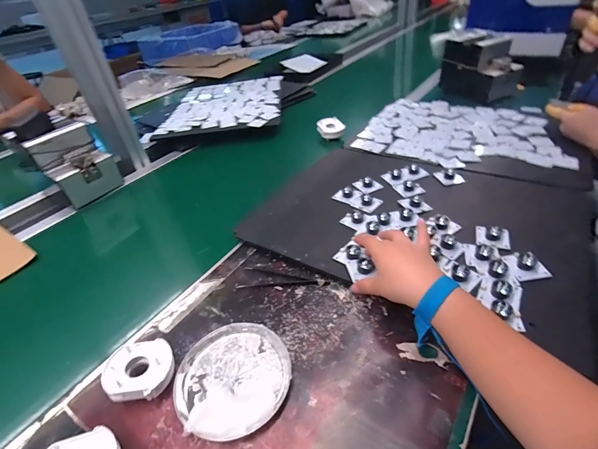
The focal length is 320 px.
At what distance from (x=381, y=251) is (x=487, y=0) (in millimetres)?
1547

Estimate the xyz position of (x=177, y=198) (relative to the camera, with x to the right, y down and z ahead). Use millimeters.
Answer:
(-329, -70, 879)

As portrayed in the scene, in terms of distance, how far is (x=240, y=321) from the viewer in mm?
433

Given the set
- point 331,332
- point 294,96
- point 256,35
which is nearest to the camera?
point 331,332

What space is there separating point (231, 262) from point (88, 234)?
0.45m

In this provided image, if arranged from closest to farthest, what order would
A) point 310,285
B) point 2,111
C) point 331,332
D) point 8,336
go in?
point 331,332 → point 310,285 → point 8,336 → point 2,111

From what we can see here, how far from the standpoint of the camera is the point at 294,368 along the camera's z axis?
376mm

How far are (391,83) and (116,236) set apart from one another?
2.23 metres

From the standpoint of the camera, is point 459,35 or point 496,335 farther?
point 459,35

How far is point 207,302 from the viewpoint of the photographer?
467 millimetres

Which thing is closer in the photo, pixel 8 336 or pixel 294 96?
pixel 8 336

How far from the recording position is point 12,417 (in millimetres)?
668

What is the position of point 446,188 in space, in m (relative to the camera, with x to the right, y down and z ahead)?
(0.280, -0.068, 0.616)

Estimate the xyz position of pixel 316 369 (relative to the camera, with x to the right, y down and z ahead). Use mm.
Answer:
(20, 167, 374)

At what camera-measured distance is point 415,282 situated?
1.172 ft

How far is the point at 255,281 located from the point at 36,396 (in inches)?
24.59

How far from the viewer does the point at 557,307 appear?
404 mm

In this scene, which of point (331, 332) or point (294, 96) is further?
point (294, 96)

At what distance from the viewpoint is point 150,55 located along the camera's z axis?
201.0 cm

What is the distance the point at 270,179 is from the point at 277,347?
0.45 metres

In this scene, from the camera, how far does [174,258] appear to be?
2.995 ft

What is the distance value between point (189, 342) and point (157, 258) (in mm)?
531

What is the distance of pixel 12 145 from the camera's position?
0.70 m
